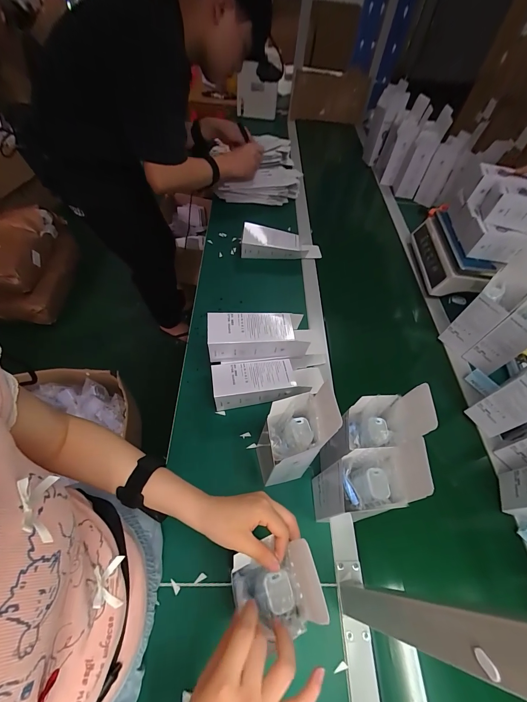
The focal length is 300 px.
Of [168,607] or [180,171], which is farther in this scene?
[180,171]

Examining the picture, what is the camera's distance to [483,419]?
24.35 inches

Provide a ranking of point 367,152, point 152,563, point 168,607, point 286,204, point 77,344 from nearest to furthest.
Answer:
point 152,563, point 168,607, point 286,204, point 367,152, point 77,344

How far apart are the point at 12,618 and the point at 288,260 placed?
88.7 cm

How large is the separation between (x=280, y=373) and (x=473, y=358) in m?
0.484

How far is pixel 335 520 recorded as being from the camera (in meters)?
0.508

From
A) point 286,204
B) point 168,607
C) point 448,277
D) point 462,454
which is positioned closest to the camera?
point 168,607

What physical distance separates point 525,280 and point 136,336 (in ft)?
6.230

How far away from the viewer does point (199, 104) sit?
1.570m

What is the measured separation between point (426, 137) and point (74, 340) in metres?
2.086

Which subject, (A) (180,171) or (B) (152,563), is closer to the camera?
(B) (152,563)

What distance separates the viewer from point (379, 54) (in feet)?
4.293

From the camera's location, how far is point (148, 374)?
206.6 cm

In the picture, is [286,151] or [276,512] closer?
[276,512]

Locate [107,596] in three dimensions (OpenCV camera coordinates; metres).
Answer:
(-0.150, 0.236, 0.269)

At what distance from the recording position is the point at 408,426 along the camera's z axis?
40.7cm

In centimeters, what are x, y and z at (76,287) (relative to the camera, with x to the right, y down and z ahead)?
(-111.3, -36.5, 178.4)

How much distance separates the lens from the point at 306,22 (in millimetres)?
1218

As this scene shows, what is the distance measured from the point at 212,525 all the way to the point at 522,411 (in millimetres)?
591

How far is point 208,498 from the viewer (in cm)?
33.7

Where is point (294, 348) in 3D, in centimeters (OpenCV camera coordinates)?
(5.8, -0.2, 58.7)

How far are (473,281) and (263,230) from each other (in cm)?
57.3

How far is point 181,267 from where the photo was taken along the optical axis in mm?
1539
